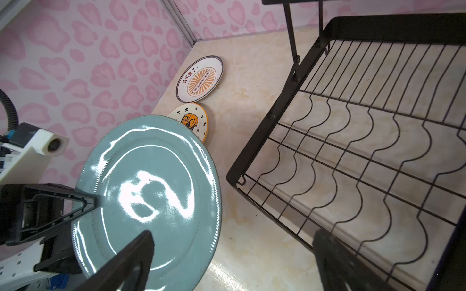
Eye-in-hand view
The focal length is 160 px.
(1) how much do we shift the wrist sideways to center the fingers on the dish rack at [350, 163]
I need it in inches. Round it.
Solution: Right 8 inches
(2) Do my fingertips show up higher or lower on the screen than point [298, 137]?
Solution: Lower
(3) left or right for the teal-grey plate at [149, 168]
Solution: Left
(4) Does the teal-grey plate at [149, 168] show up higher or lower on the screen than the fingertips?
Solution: Higher
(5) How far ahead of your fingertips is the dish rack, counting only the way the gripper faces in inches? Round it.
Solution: 7 inches
